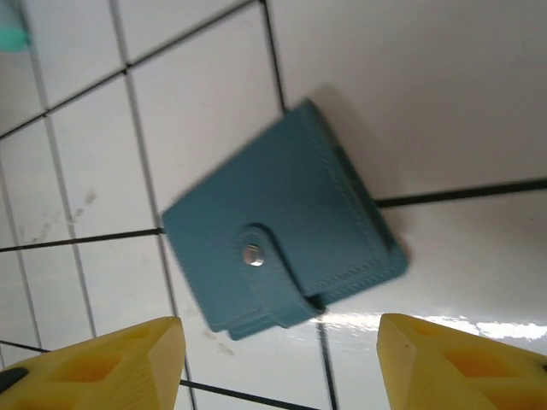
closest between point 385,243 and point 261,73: Point 385,243
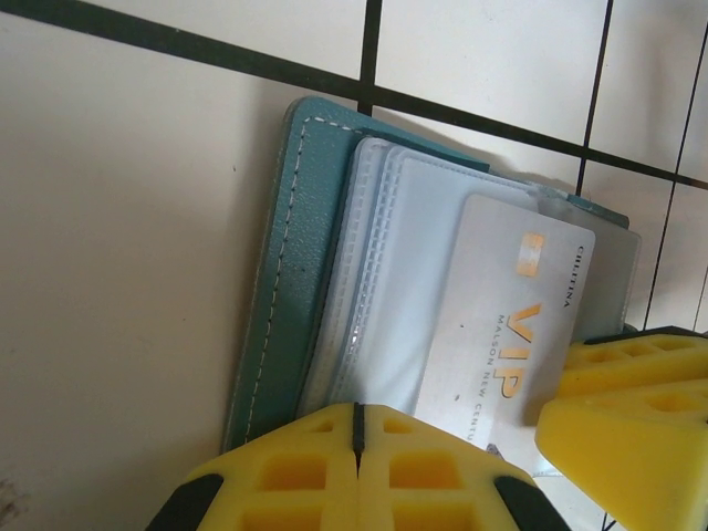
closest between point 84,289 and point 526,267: Point 84,289
